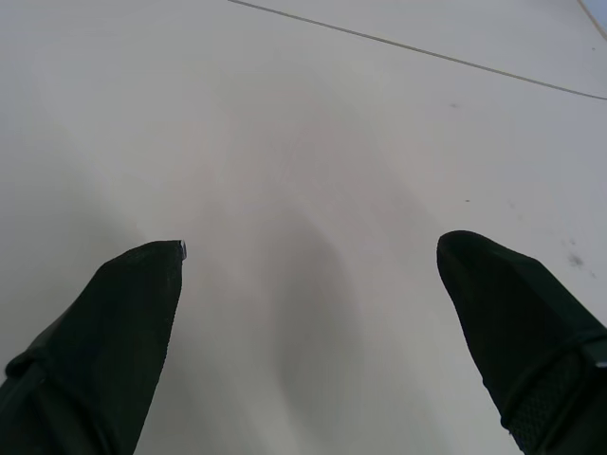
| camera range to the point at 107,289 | 0.066 metres |
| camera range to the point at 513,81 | 0.248 metres |
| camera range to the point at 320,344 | 0.124 metres |
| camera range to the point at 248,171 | 0.148 metres |
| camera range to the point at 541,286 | 0.064 metres |
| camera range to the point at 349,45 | 0.208 metres |
